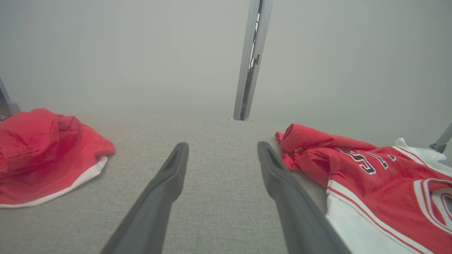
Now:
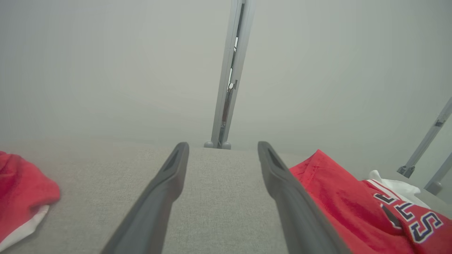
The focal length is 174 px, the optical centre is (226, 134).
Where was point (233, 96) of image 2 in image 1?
[255, 72]
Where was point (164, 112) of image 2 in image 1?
[188, 89]
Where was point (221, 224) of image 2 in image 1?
[252, 174]
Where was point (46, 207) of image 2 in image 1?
[106, 158]
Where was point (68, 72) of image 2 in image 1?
[101, 53]
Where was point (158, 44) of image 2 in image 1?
[182, 22]
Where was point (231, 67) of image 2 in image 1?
[253, 42]
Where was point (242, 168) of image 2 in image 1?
[267, 135]
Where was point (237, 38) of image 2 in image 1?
[259, 14]
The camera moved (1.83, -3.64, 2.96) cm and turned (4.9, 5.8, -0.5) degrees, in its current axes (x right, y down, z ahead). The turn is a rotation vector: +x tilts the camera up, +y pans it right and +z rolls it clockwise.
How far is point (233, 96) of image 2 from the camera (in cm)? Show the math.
In image 1: (255, 72)
Lens distortion: small
With the camera's turn undone = (255, 72) rotated by (-4.9, -5.8, 0.5) degrees = (237, 89)
Disparity in y = 89 - 96 = -7 px, too small to triangulate
Depth by eye ≈ 65.2 cm
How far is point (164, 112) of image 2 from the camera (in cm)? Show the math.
In image 1: (188, 89)
Lens distortion: small
With the camera's turn undone = (188, 89) rotated by (-4.9, -5.8, 0.5) degrees = (170, 103)
Disparity in y = 103 - 112 = -9 px, too small to triangulate
Depth by eye ≈ 64.1 cm
